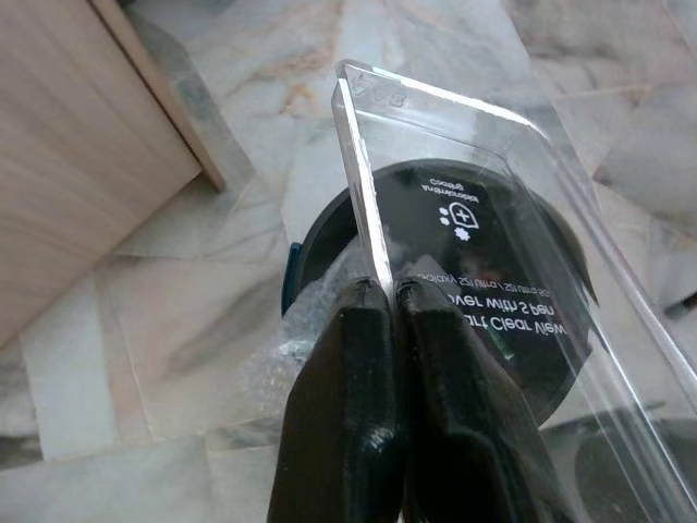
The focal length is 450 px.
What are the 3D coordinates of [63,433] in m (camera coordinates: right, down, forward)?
(-0.407, 0.244, 0.623)

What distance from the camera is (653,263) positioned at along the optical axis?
74.6 centimetres

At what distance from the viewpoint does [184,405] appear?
64.1 centimetres

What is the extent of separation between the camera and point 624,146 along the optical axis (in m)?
0.78

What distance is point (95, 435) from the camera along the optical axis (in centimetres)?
62.6

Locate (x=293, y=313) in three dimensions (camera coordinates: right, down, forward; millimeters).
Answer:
(-44, 40, 334)

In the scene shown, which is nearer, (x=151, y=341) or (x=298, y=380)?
(x=298, y=380)

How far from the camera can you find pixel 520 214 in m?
0.15

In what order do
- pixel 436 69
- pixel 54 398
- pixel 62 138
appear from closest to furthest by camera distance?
pixel 62 138
pixel 54 398
pixel 436 69

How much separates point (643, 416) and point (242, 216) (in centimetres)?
64.9

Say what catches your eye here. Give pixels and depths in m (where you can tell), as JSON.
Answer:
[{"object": "clear plastic package", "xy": [478, 197]}, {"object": "black bin", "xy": [316, 234], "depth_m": 0.419}]

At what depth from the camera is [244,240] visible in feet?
2.27

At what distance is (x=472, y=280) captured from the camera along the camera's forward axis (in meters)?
0.12

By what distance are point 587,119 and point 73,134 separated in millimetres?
784

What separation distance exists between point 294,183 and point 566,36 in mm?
573

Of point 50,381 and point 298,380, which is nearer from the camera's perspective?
point 298,380

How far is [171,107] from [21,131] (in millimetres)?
153

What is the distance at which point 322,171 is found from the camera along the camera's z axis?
2.493 feet
